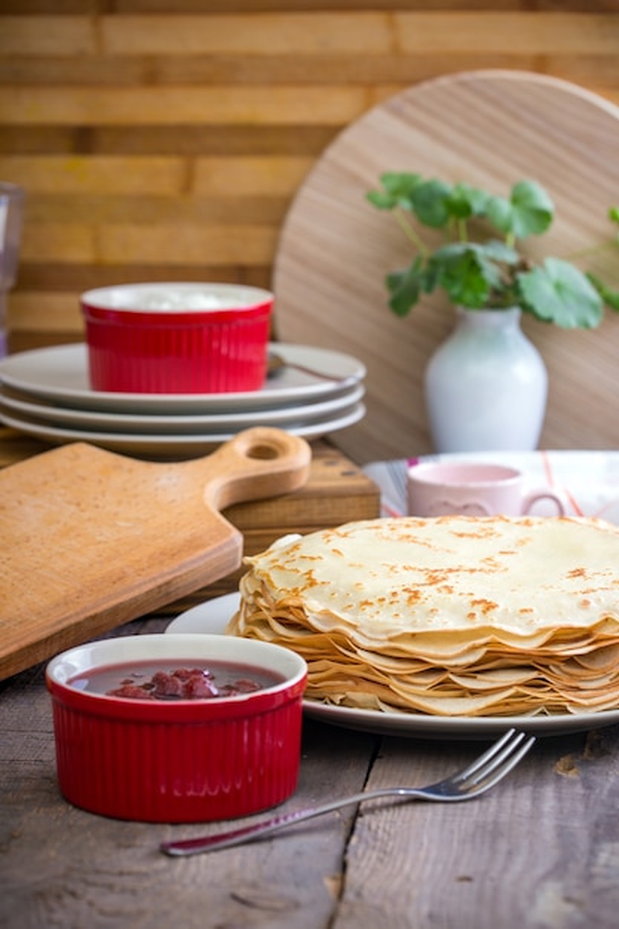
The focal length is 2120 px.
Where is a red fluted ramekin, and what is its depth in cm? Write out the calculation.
Pixel: (177, 735)
Edge pixels: (55, 735), (299, 732)
Size in pixels = √((299 − 55)² + (735 − 732)²) = 244 px
Physical size ≈ 8.8 cm
Depth = focal length × physical size / size in pixels = 2120 × 8.8 / 244 = 76.5 cm
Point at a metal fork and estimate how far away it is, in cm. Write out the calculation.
Pixel: (432, 791)
Edge pixels: (162, 851), (530, 747)
Size in pixels = √((530 − 162)² + (851 − 747)²) = 382 px
Physical size ≈ 14.2 cm
Depth = focal length × physical size / size in pixels = 2120 × 14.2 / 382 = 78.8 cm
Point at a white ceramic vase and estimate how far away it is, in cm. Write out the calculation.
Pixel: (486, 386)
Edge pixels: (481, 450), (492, 310)
Size in pixels = √((492 − 481)² + (450 − 310)²) = 140 px
Physical size ≈ 8.2 cm
Depth = focal length × physical size / size in pixels = 2120 × 8.2 / 140 = 124.2 cm
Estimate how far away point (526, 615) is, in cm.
81.1
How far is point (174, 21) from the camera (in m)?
1.302
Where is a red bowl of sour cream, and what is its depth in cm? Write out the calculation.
Pixel: (177, 337)
Edge pixels: (86, 337), (267, 337)
Size in pixels = 267 − 86 = 181 px
Physical size ≈ 9.3 cm
Depth = focal length × physical size / size in pixels = 2120 × 9.3 / 181 = 108.9 cm
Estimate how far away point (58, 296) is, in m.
1.352
